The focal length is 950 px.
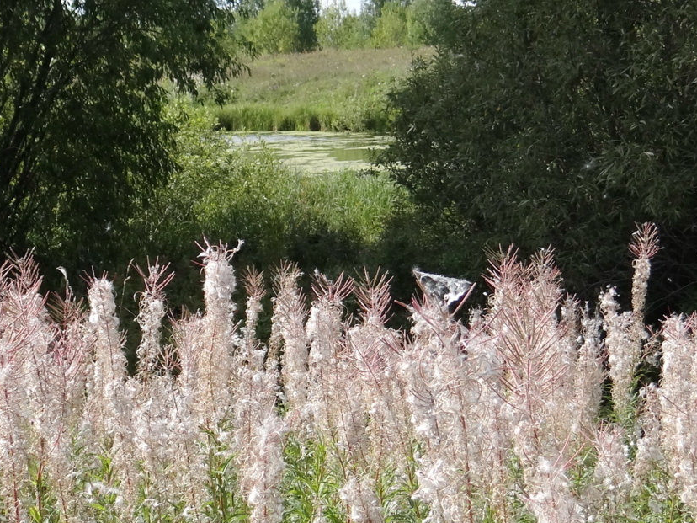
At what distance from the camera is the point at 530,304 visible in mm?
3440

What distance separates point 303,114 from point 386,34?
3623 centimetres

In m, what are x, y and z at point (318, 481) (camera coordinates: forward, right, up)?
(3.79, -0.12, -0.87)

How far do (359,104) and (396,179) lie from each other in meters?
19.5

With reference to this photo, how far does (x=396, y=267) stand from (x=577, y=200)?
325 cm

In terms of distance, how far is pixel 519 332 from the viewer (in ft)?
8.95

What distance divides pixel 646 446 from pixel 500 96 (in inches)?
300

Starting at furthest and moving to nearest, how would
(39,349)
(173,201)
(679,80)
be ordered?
(173,201), (679,80), (39,349)

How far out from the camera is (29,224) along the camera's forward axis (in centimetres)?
1336

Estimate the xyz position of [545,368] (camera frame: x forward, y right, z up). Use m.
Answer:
(2.70, 0.55, -0.30)

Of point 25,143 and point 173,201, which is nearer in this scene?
point 25,143

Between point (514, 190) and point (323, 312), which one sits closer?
point (323, 312)

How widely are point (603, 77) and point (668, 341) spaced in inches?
276

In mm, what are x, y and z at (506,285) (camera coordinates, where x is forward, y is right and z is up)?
(3804, 622, -96)

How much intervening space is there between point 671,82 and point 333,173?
40.1 ft

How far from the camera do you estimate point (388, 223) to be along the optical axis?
14.3m

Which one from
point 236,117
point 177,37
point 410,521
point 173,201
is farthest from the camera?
point 236,117

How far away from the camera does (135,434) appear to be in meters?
2.98

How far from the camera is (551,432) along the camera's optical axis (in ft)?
9.09

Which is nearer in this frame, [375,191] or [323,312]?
[323,312]

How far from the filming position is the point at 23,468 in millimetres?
2510

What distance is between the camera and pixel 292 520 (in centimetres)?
379

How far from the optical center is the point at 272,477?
2283 millimetres
